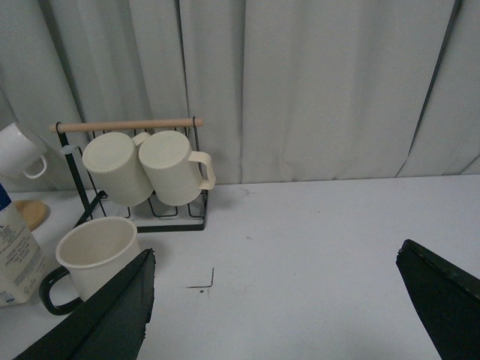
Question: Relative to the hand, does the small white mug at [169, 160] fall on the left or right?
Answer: left

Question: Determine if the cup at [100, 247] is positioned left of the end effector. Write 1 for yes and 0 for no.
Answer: 1

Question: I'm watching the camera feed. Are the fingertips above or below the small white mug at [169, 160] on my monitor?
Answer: below

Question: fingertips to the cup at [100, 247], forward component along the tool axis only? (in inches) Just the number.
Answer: 9.4

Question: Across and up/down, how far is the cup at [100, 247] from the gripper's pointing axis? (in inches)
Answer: 8.1 left / 8.5 down

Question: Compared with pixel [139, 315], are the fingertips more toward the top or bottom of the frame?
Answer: top

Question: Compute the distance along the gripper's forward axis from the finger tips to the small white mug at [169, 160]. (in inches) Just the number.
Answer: 12.0

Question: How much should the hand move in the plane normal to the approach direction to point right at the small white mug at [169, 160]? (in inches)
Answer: 4.3 left / 4.4 down

